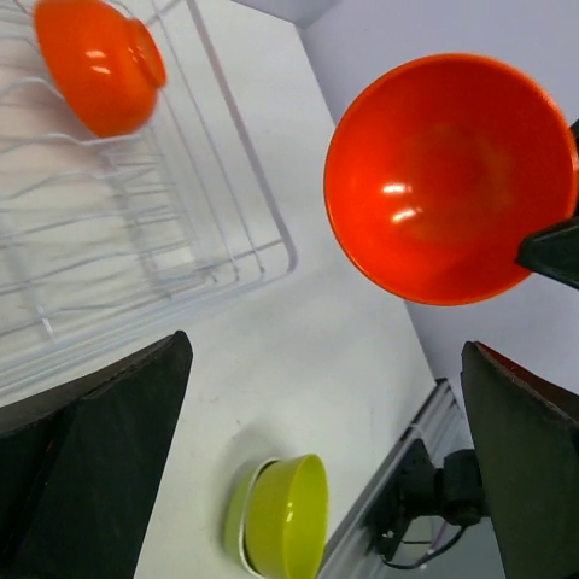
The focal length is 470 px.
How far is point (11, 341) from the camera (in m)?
0.334
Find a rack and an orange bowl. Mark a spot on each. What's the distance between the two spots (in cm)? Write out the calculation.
Rack: at (97, 240), depth ≈ 40.9 cm
Orange bowl: at (454, 156), depth ≈ 23.0 cm
Gap across the image ≈ 27.0 cm
Depth gap = 40.9 - 23.0 = 17.9 cm
Distance = √(gap across the image² + depth gap²) = √(27.0² + 17.9²) = 32.4 cm
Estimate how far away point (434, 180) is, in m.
0.238
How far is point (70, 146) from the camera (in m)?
0.412
